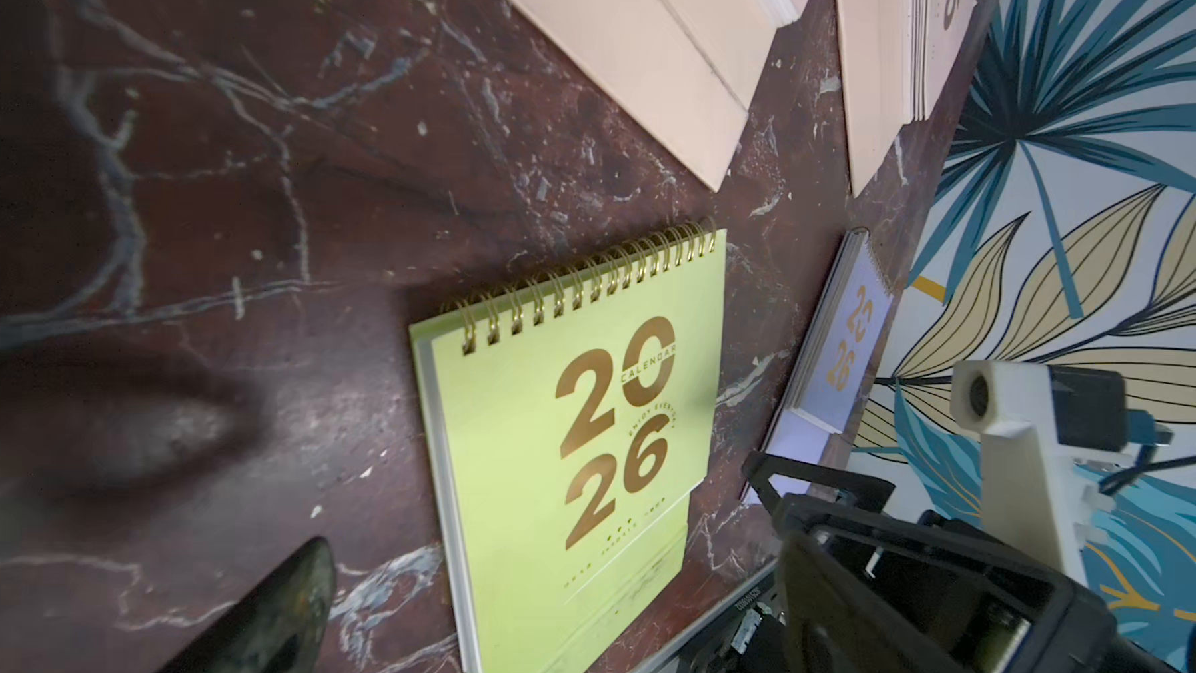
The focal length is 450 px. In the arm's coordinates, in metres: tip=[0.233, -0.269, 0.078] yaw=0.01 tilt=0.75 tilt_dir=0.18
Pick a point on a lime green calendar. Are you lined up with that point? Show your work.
Lime green calendar: pixel (571, 365)
Where the gripper would land, going straight down: (440, 440)
Offset right in the picture ≈ 0.049 m
Offset up in the picture ≈ 0.006 m
Picture right, in the arm's axes = (cos(yaw), sin(yaw)) = (cos(0.01), sin(0.01)) = (1.000, 0.010)
Picture up, in the arm's axes = (-sin(yaw), cos(yaw)) = (-0.010, 1.000)
Move = offset right × picture right + offset up × picture up = 0.049 × (1.000, 0.010) + 0.006 × (-0.010, 1.000) = (0.049, 0.006) m
Target = tip + move = (0.233, -0.269) + (0.049, 0.006) = (0.282, -0.263) m
Distance to move = √(0.049² + 0.006²) = 0.049 m
Lined up (within 0.02 m)? 0.049 ≥ 0.02, so no
